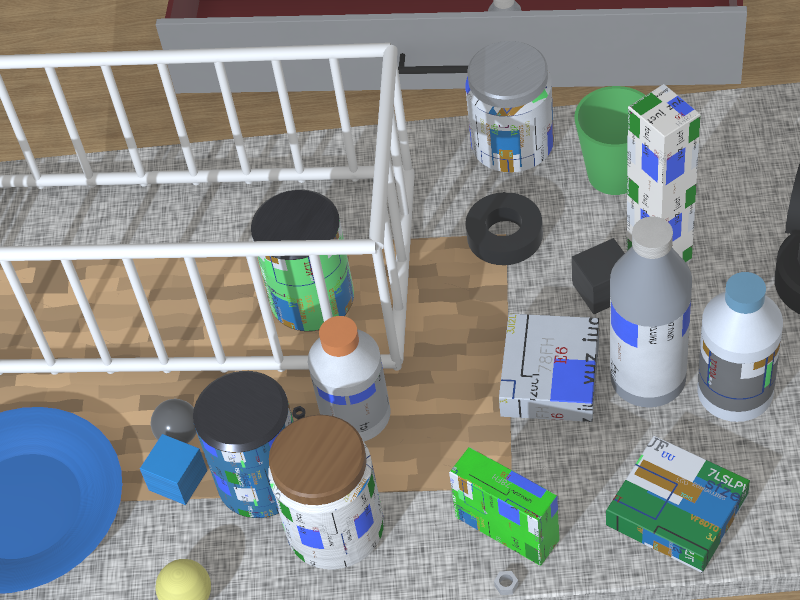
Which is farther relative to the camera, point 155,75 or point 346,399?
point 155,75

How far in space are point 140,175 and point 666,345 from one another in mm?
535

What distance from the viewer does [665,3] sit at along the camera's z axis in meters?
2.637

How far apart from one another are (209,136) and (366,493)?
155.5 centimetres

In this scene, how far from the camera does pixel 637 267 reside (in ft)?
4.327

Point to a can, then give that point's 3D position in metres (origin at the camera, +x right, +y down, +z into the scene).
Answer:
[297, 271], at (-0.084, -0.023, 1.442)

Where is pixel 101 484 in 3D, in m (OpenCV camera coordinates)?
(-0.243, 0.150, 1.430)

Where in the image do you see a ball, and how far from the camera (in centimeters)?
[174, 420], 143.0 centimeters

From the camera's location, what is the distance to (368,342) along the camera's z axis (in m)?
1.389

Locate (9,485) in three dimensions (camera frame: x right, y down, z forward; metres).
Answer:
(-0.322, 0.153, 1.448)

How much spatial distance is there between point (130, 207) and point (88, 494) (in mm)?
309

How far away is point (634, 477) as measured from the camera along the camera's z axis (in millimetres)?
1371

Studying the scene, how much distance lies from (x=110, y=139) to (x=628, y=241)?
146.2 centimetres

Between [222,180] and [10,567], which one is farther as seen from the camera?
[222,180]

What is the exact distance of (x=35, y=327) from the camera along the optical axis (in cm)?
145.9

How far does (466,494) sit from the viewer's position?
53.09 inches

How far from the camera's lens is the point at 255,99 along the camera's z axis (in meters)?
2.830

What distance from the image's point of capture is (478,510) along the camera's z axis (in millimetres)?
1357

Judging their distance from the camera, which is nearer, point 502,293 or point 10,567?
point 10,567
